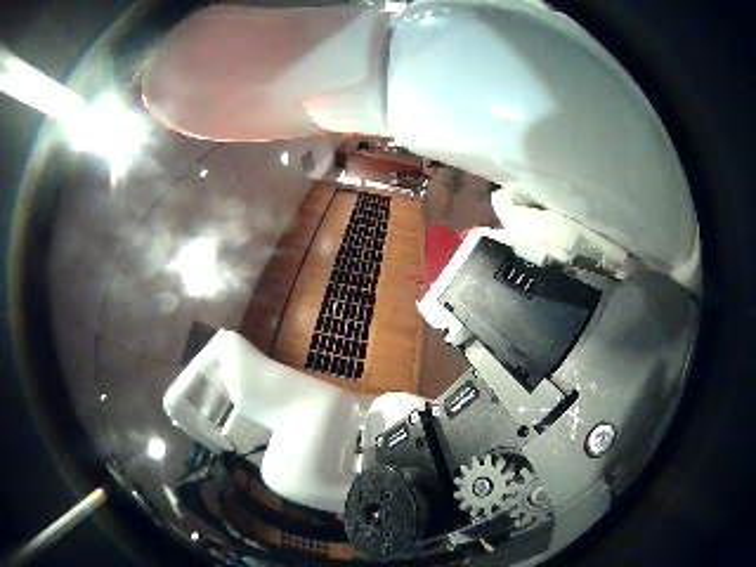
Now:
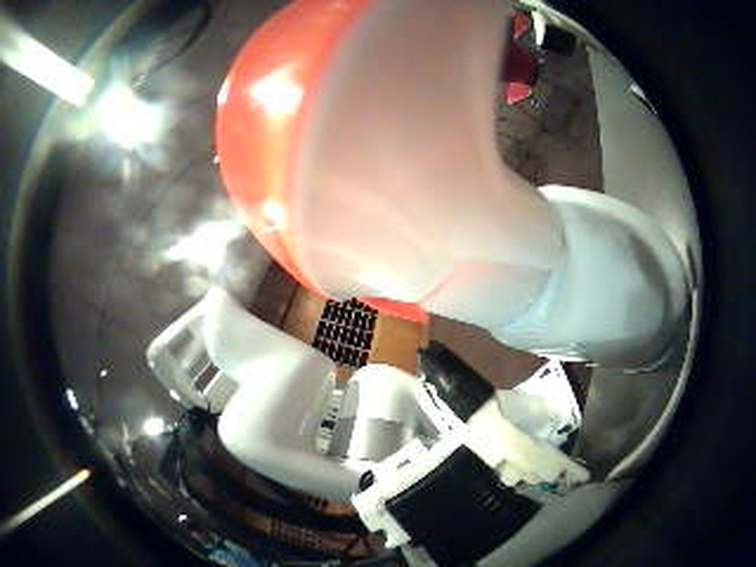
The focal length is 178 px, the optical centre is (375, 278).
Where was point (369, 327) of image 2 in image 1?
[363, 336]
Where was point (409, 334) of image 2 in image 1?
[405, 342]
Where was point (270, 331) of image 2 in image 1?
[289, 373]
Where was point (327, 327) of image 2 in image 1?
[320, 339]
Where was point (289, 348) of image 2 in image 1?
[314, 390]
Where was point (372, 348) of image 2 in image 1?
[367, 357]
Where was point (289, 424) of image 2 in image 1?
[330, 462]
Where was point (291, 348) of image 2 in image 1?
[316, 390]
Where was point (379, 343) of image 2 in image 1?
[374, 352]
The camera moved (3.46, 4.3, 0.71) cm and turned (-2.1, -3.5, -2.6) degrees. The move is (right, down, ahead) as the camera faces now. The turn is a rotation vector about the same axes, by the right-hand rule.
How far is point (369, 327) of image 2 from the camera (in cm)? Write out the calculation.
Same point in image 1: (363, 336)
Lens distortion: small
With the camera's turn undone = (363, 336) rotated by (2.1, 3.5, 2.6) degrees = (372, 328)
Disparity in x = 372 - 369 = 3 px, too small to triangulate
Depth ≈ 281.9 cm
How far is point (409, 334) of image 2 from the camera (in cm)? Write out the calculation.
Same point in image 1: (405, 342)
Lens distortion: small
With the camera's turn undone = (405, 342) rotated by (2.1, 3.5, 2.6) degrees = (413, 337)
Disparity in x = 413 - 409 = 4 px, too small to triangulate
Depth ≈ 280.6 cm
